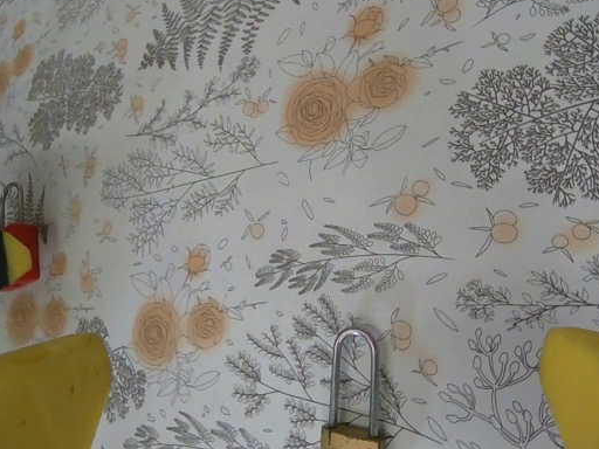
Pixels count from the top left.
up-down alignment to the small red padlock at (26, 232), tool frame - Down 11.9 cm.
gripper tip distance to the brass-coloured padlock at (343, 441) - 14.4 cm.
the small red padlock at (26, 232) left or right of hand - Left.
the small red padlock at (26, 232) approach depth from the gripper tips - 24.0 cm.
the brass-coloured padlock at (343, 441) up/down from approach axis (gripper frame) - Down 12.7 cm.
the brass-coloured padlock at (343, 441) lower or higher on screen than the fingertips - Lower.
